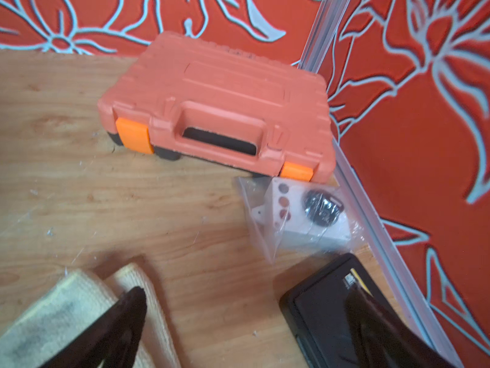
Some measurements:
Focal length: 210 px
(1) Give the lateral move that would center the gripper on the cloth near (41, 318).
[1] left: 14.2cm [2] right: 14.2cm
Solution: [1]
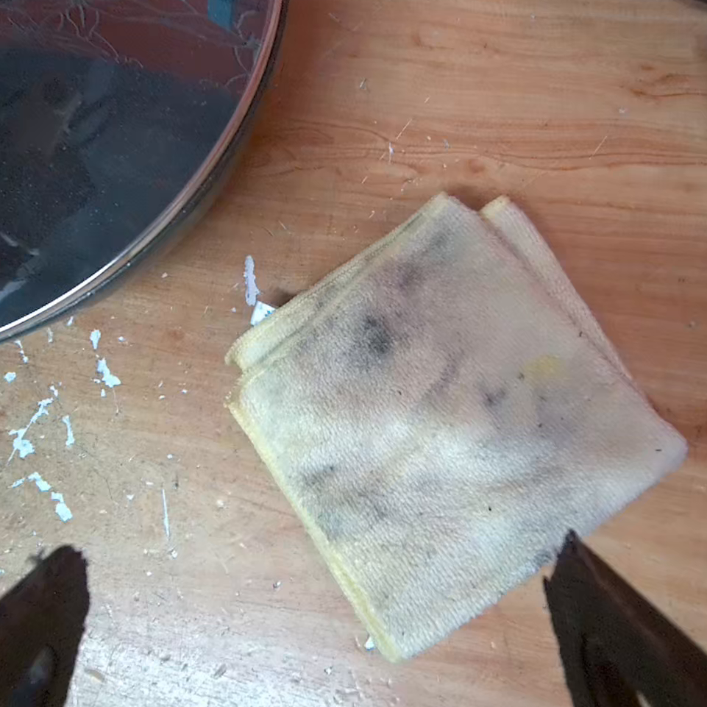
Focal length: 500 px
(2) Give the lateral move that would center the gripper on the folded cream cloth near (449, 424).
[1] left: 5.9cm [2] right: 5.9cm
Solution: [2]
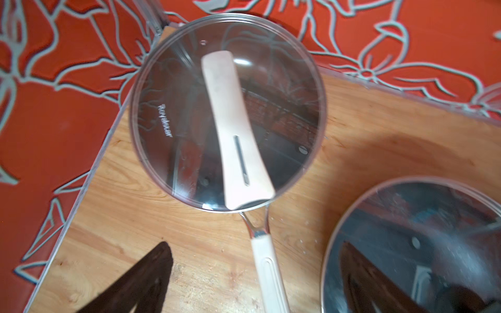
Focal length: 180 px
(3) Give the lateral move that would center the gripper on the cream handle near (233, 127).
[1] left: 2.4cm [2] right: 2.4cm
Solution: [1]
